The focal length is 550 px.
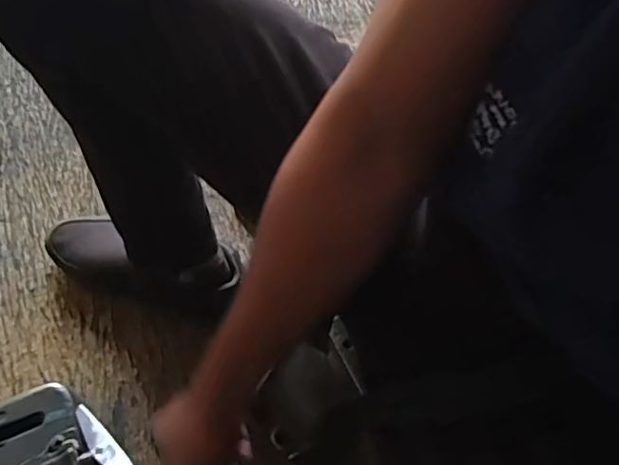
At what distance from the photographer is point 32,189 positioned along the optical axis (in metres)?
0.73

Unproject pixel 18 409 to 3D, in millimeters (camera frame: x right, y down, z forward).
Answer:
(-305, 185, 560)

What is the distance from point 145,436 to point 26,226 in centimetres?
31.6

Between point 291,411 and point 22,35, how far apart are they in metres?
0.47

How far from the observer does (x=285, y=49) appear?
44.0cm

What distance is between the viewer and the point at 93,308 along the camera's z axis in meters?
0.69

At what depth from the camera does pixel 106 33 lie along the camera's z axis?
15.86 inches

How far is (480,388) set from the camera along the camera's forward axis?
34.3 centimetres

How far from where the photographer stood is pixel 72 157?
0.77 m

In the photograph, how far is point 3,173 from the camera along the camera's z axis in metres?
0.73

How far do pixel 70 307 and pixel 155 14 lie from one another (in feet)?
1.40

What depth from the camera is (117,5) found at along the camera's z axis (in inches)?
15.41

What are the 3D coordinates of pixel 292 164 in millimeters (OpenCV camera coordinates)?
(-12, -44, 353)

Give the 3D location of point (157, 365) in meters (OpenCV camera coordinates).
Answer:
(-0.189, 0.161, 0.677)

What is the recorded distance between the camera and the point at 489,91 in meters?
0.27

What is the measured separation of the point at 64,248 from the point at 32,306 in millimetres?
88
